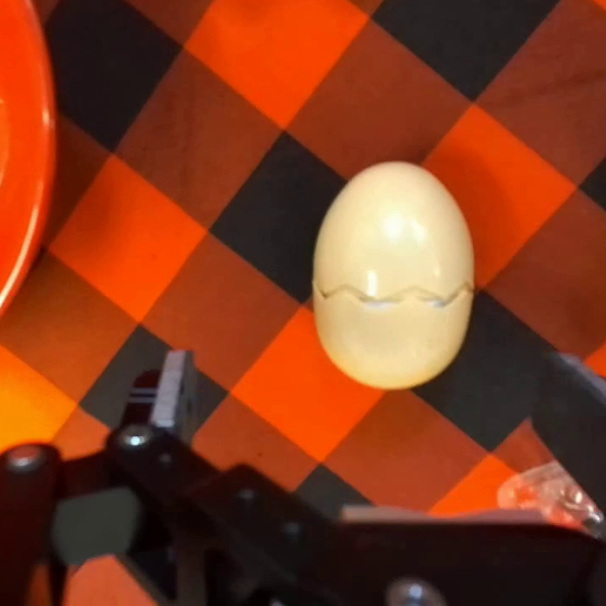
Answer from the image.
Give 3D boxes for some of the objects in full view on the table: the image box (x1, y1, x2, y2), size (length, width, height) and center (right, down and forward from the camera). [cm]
- cream plastic egg: [312, 162, 473, 390]; [5.9, 4.1, 3.9]; [2.4, -1.0, 18.4] cm

